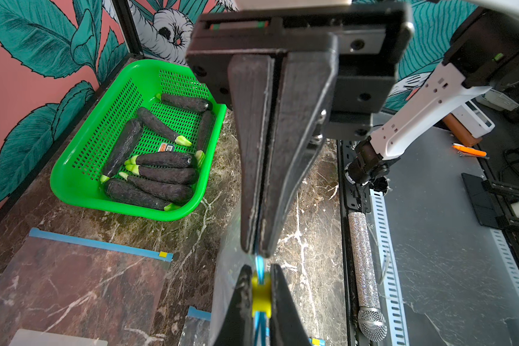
Suppose a robot drags the dark eggplant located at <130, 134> a little to the left. Relative to the image, is that away from the centre or toward the centre?
away from the centre
Suppose a robot must pull the dark eggplant, not push it, so it lines up with the image centre. Which side of the dark eggplant should the gripper hold, right or left?
right
To set a cup down right next to the green basket located at <148, 77>, which side of the image should it go on, left or right?
left
Pushing it toward the image centre, which direction does the green basket located at <148, 77> go: left or right?
right
